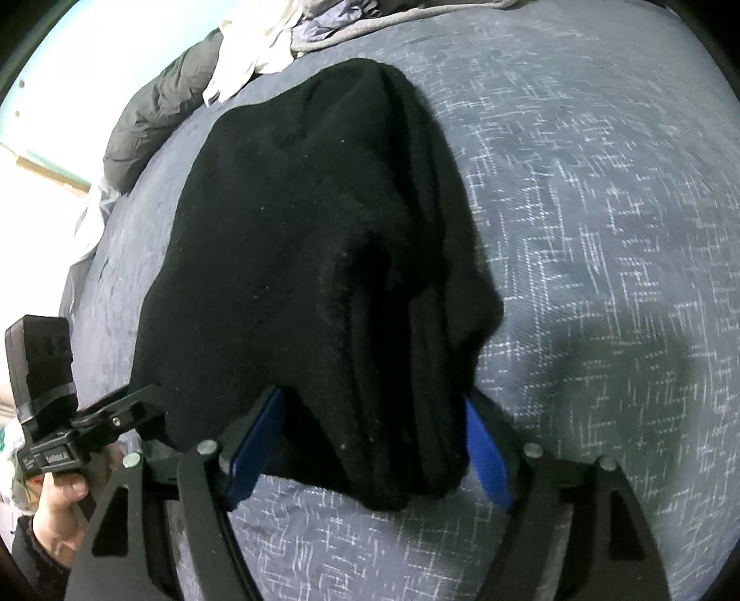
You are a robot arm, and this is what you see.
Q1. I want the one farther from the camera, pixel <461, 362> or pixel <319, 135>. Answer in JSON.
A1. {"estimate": "pixel <319, 135>"}

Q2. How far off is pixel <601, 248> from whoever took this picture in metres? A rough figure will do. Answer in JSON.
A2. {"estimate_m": 0.09}

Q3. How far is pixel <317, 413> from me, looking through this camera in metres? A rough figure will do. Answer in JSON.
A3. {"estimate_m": 0.11}

